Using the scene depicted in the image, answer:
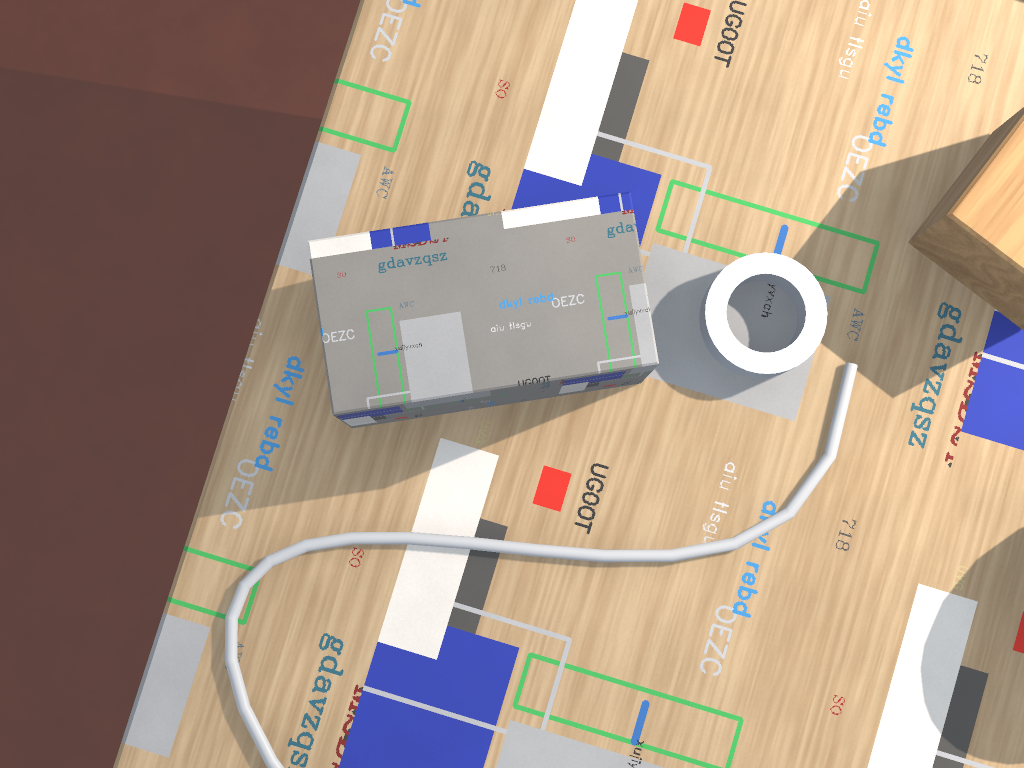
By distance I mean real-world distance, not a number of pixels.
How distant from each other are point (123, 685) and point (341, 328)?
1.08 m

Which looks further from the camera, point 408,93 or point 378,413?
point 408,93

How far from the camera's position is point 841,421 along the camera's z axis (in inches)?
25.39

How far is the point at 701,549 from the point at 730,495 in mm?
26

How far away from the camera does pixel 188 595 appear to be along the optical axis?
641 millimetres

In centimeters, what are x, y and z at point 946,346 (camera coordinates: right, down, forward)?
(18.0, -1.6, 65.3)

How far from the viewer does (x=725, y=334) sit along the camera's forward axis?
24.94 inches

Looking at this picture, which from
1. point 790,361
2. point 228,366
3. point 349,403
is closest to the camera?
point 349,403

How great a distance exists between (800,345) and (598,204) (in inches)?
4.42

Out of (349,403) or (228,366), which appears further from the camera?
(228,366)

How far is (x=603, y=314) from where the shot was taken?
575 millimetres

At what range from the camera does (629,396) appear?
0.65m

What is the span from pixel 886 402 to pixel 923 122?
0.12 m

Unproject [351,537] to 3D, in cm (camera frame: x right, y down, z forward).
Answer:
(-6.5, 6.2, 63.9)

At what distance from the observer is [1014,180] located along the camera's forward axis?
59.9cm

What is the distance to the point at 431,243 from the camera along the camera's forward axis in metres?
0.58

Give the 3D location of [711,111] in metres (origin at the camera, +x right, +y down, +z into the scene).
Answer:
(0.084, -0.114, 0.661)

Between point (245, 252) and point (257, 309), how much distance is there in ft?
0.20

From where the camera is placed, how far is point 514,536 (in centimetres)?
64.4

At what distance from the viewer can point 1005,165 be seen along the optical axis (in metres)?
0.60

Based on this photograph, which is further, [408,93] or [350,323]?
[408,93]

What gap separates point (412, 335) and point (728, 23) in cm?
20.6

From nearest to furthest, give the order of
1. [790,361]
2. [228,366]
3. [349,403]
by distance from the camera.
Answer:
[349,403] < [790,361] < [228,366]
